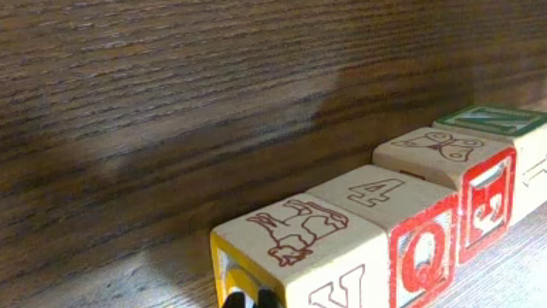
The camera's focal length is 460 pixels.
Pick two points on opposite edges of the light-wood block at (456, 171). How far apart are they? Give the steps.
Physical size: about 4.0 cm
Endpoints: (422, 130), (506, 230)
Size in pixels = sqrt((506 - 422)^2 + (230 - 130)^2) = 131 px
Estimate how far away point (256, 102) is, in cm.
11.6
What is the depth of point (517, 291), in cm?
24.2
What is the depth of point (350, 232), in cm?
10.6
